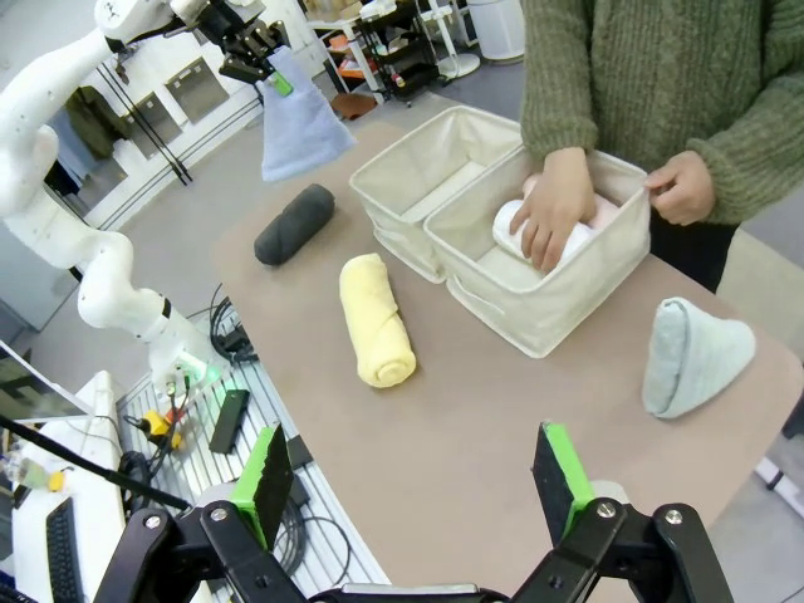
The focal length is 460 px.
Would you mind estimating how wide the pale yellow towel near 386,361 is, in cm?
7.7 centimetres
